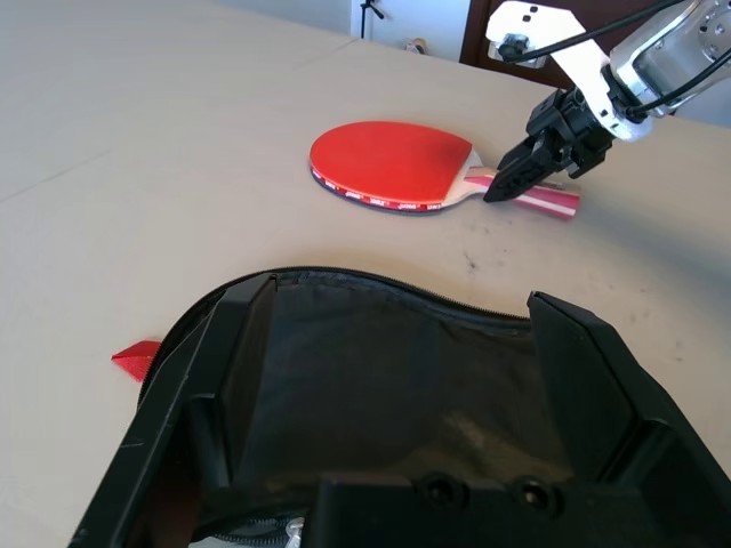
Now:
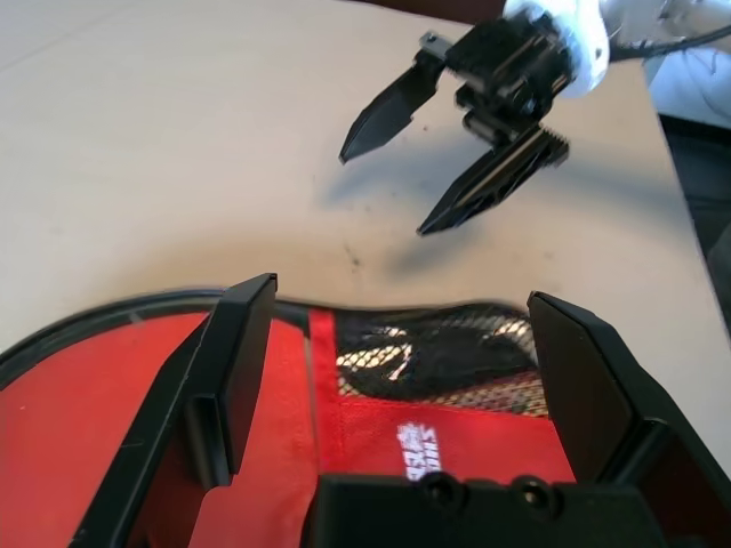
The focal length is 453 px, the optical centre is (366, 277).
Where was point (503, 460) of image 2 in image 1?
hidden
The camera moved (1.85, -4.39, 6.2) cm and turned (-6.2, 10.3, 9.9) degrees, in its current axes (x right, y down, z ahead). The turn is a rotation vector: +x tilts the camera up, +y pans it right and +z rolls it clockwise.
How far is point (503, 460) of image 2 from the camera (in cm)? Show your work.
Same point in image 1: hidden, so can't triangulate
Depth ≈ 18.7 cm
